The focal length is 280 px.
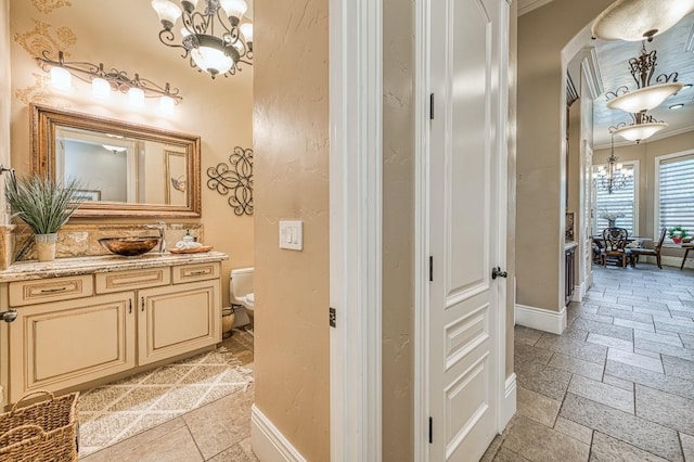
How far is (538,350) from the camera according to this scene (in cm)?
264

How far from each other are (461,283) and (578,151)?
4.06 m

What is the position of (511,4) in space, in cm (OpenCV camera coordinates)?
(103, -142, 177)

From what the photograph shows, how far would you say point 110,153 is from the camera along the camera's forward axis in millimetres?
2531

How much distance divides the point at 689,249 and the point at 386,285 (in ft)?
31.5

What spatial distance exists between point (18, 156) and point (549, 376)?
439 cm

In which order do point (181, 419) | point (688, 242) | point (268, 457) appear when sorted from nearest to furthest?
point (268, 457) → point (181, 419) → point (688, 242)

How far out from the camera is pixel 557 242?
3016mm

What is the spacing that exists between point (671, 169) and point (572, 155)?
215 inches

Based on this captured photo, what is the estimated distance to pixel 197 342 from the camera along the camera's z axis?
2.56 meters

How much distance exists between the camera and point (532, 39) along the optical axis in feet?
10.2

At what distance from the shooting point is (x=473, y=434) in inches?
54.5

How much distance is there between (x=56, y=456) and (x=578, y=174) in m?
5.40

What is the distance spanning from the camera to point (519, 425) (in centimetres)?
168

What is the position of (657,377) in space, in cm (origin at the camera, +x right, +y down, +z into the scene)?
(238, 113, 217)

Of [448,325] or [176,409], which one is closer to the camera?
[448,325]

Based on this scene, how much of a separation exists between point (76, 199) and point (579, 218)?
5.74 m

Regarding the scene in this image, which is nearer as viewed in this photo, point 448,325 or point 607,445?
point 448,325

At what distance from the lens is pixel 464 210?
4.19 feet

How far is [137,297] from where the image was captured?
2.23 metres

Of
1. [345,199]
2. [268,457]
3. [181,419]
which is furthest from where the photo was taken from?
[181,419]

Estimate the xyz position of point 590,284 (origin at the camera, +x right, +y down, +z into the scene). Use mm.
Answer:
(4294, 947, 4984)

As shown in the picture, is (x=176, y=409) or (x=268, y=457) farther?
(x=176, y=409)
